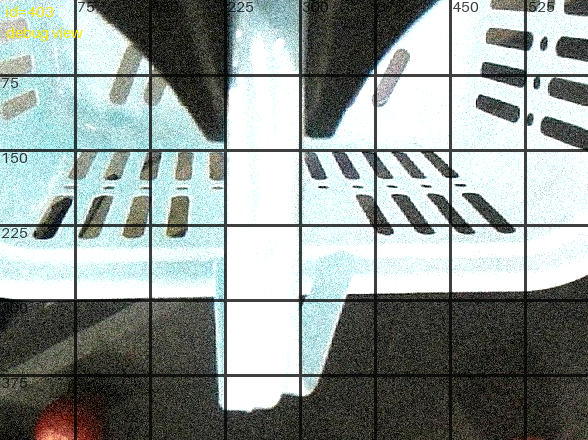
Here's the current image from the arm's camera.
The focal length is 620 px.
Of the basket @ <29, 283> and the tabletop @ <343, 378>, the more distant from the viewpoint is the tabletop.
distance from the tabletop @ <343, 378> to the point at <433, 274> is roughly 17.4 inches
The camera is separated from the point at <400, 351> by 25.0 inches.
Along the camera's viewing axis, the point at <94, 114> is 13.1 inches out.
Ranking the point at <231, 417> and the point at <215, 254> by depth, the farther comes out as the point at <231, 417>.
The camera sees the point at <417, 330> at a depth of 24.4 inches.
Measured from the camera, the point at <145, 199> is 11.5 inches away.
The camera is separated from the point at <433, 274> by 9.6 inches.
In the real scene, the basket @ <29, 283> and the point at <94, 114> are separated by 5.5 inches, point to point.
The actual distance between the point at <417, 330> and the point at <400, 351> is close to 1.2 inches.
